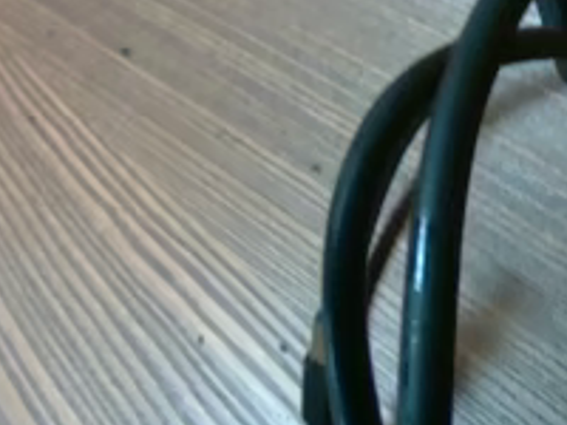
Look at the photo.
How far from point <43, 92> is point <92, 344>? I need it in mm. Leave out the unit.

99

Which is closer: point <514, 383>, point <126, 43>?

point <514, 383>

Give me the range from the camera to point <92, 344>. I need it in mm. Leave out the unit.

329

